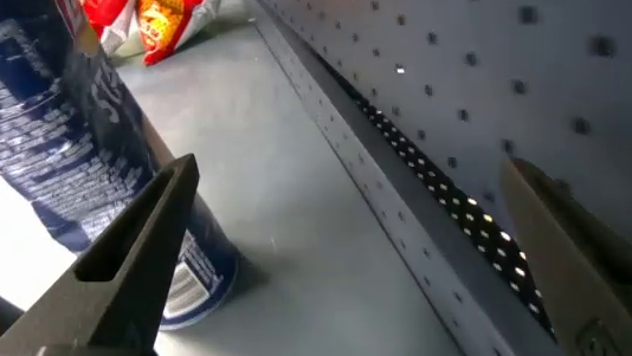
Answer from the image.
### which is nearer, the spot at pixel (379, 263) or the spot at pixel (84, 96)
The spot at pixel (84, 96).

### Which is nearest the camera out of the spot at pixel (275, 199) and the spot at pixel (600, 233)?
The spot at pixel (600, 233).

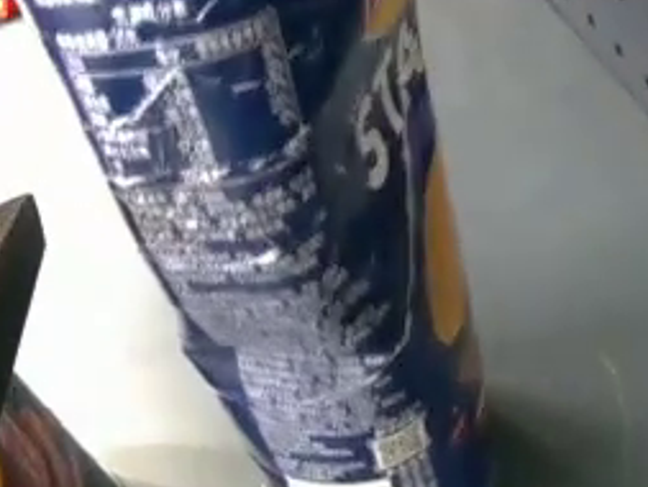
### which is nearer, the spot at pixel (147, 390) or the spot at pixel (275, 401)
The spot at pixel (275, 401).

